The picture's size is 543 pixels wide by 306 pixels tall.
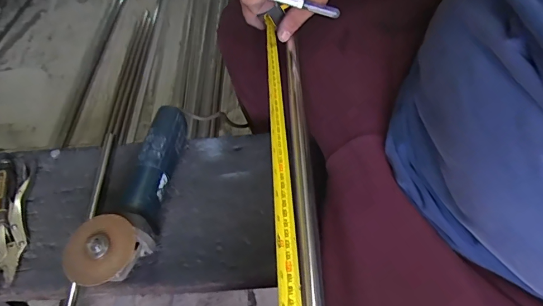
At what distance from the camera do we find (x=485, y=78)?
274 millimetres

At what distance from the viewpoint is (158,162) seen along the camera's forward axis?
1.939 ft

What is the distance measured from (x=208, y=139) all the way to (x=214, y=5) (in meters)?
0.953

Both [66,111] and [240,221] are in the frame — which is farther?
[66,111]

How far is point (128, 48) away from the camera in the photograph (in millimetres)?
1346

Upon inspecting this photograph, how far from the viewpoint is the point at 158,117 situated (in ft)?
2.075

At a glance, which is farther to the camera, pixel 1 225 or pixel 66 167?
pixel 66 167

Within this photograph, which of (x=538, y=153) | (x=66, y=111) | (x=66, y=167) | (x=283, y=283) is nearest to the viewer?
(x=538, y=153)

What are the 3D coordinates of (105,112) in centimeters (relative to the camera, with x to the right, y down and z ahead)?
(-51.9, -12.7, 125.2)

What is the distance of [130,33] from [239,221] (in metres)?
1.056

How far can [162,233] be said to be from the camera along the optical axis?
0.601 meters

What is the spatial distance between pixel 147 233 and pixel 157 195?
64 millimetres

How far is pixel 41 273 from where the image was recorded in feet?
1.898

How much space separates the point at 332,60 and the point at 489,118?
254 mm

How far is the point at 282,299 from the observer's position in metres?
0.317

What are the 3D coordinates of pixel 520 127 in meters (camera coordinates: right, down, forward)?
(0.158, -0.016, 0.253)

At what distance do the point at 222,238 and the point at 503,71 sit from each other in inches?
17.08

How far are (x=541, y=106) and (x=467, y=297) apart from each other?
0.532ft

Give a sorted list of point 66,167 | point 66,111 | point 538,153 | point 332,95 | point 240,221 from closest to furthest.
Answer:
point 538,153 → point 332,95 → point 240,221 → point 66,167 → point 66,111

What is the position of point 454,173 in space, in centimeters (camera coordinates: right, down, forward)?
(13.9, 1.6, 30.5)

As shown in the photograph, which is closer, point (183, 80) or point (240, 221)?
point (240, 221)

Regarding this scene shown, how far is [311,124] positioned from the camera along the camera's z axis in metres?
0.456

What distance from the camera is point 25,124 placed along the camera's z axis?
121.3cm
